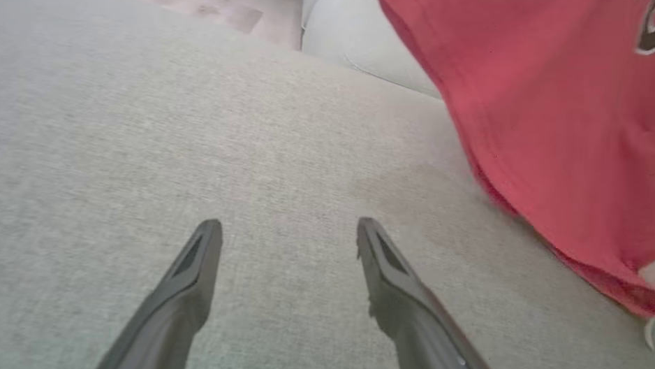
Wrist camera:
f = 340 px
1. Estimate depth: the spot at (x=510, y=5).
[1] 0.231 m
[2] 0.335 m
[1]
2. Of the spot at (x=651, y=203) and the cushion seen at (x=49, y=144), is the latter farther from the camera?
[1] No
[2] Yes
[1]
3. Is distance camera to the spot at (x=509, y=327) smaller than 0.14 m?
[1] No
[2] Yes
[1]
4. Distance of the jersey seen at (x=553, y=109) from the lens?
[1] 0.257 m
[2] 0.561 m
[1]
